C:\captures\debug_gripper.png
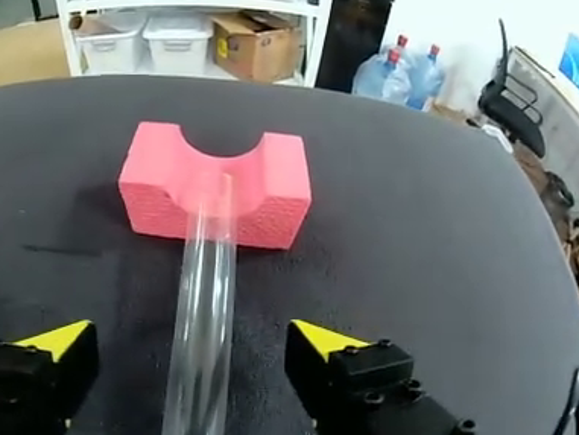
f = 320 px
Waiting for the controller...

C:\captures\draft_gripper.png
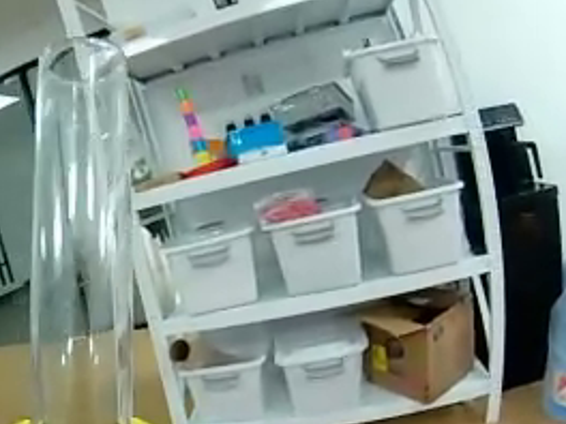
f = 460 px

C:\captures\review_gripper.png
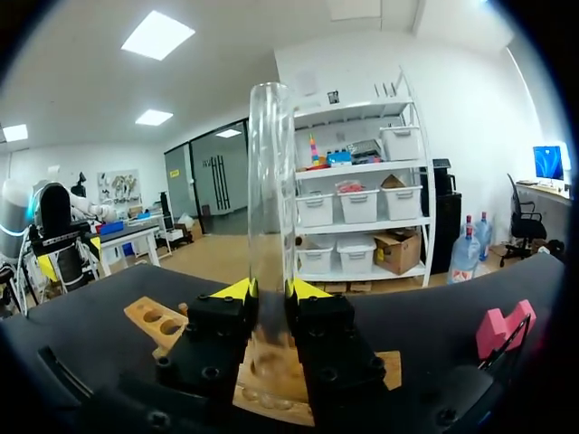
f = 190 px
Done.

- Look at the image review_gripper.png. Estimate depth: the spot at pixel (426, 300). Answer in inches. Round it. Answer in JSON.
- {"answer_in": 7}
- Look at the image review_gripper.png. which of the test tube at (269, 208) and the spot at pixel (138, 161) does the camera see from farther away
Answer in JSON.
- {"answer": "spot at pixel (138, 161)"}
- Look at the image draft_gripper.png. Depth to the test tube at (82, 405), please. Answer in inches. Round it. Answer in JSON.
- {"answer_in": 3}
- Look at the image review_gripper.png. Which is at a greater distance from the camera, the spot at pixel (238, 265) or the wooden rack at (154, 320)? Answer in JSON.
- {"answer": "spot at pixel (238, 265)"}
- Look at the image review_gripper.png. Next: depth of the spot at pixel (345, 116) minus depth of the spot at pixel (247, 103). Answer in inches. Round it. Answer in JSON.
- {"answer_in": -73}
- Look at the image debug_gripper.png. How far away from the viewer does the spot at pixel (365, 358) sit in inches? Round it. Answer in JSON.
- {"answer_in": 3}
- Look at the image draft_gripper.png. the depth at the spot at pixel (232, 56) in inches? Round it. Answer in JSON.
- {"answer_in": 69}
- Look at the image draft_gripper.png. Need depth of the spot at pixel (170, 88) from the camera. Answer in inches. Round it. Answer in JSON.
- {"answer_in": 70}
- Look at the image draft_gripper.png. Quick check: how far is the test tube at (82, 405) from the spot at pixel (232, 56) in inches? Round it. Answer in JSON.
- {"answer_in": 71}
